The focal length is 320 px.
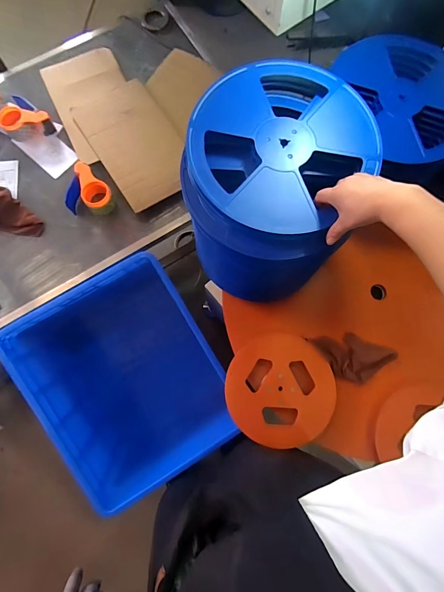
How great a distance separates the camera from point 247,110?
0.543 meters

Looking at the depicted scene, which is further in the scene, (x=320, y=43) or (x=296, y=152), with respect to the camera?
(x=320, y=43)

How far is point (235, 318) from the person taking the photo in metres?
0.823

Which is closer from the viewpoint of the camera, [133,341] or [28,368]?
[28,368]

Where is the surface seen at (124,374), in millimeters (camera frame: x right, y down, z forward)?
(-355, 287, 1152)

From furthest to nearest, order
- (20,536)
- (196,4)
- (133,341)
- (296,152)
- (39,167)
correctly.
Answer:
1. (196,4)
2. (20,536)
3. (133,341)
4. (39,167)
5. (296,152)

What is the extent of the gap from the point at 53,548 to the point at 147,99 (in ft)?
6.471

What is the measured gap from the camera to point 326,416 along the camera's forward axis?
0.782m

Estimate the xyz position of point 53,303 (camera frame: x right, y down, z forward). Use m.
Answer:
(-0.481, 0.021, 0.902)

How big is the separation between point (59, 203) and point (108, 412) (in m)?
0.706

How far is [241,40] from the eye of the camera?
1.740 metres

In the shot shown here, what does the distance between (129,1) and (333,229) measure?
208.9 centimetres

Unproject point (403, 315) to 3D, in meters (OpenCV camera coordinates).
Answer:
(0.490, 0.053, 0.852)

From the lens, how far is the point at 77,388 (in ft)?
3.463

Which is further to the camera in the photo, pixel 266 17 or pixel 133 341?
pixel 133 341

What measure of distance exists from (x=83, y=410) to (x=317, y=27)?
208.5cm

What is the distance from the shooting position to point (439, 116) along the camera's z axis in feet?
2.353

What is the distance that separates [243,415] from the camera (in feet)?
2.550

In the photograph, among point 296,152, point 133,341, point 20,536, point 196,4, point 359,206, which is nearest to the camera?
point 359,206

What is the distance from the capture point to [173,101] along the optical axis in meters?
1.035

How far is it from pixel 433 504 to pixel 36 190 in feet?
3.742

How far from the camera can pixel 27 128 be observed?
986 millimetres

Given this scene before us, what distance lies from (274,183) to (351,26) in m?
1.611
